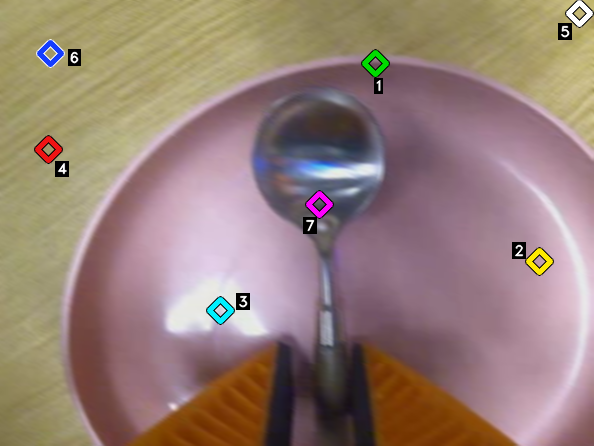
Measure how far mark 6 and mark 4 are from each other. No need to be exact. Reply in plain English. roughly 5 cm
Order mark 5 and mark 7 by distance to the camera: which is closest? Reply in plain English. Should be mark 7.
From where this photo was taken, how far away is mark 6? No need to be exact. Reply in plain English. Roughly 18 cm.
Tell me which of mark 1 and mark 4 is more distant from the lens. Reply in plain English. Farther: mark 4
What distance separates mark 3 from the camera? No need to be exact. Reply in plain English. Depth: 16 cm.
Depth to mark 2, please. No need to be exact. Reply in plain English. Roughly 16 cm from the viewpoint.
